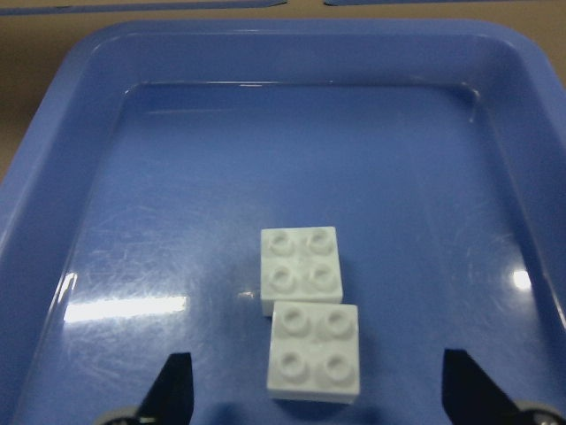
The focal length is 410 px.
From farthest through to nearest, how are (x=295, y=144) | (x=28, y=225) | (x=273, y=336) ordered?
(x=295, y=144) → (x=28, y=225) → (x=273, y=336)

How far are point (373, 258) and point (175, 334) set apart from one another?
9.3 cm

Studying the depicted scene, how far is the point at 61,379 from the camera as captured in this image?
6.36 inches

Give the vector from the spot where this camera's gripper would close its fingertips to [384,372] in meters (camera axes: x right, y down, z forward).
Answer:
(0.028, 0.006, 0.003)

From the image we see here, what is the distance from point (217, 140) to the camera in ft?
0.762

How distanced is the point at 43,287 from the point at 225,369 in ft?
0.284

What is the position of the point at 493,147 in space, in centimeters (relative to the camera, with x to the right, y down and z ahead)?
(11.5, -3.6, 22.7)

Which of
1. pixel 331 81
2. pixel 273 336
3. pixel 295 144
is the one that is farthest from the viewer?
pixel 331 81

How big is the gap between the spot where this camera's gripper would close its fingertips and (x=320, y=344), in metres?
0.013

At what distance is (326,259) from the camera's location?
168 millimetres

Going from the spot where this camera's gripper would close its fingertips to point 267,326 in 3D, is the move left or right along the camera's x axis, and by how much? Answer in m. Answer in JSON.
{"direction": "left", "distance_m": 0.019}

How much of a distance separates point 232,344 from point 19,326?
8.5 cm

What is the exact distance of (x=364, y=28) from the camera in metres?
0.240

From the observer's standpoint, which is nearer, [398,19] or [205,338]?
[205,338]

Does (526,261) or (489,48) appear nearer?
(526,261)

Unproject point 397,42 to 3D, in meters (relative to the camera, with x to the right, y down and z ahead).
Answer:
(0.066, -0.100, 0.241)

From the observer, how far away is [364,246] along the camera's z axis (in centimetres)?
19.4

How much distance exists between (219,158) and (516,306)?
159 millimetres

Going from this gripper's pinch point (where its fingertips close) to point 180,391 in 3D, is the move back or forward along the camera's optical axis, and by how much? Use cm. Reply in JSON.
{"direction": "back", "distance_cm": 3.0}

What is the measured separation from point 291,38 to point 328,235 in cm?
13.1

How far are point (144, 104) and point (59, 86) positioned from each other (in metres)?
0.048

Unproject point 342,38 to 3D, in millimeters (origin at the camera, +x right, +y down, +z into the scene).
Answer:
(34, -101, 240)

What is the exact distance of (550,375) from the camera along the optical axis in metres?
0.160

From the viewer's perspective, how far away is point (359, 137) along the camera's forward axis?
233 millimetres

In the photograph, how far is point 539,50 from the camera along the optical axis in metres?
0.226

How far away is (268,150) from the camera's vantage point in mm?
228
